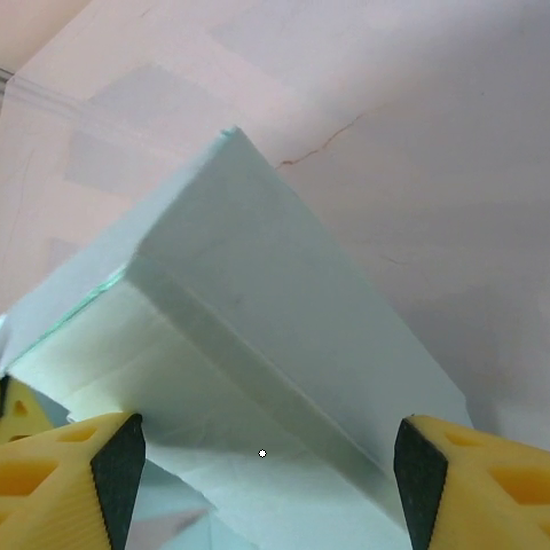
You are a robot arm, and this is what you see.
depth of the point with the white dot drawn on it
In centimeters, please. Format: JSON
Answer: {"value_cm": 9.3}
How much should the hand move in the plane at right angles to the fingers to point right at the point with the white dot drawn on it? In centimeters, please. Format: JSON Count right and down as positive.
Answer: {"right_cm": -0.1, "down_cm": 0.2}
